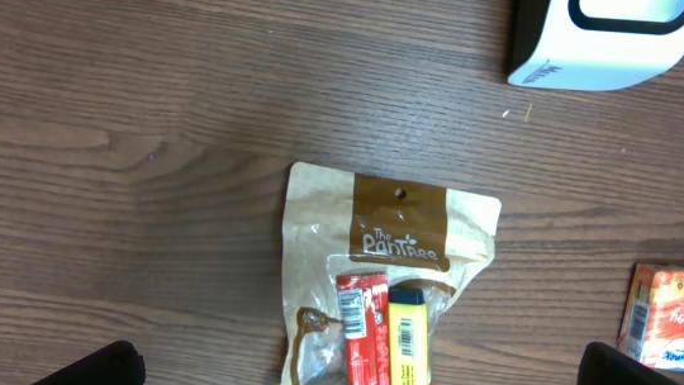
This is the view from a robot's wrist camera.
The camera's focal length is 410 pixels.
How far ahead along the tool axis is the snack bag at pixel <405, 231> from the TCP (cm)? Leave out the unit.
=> 17.7
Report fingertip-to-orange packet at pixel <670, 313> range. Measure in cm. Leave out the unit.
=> 30.9
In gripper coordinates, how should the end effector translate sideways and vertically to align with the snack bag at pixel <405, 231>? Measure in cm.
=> 3.7 to the right; 5.7 down
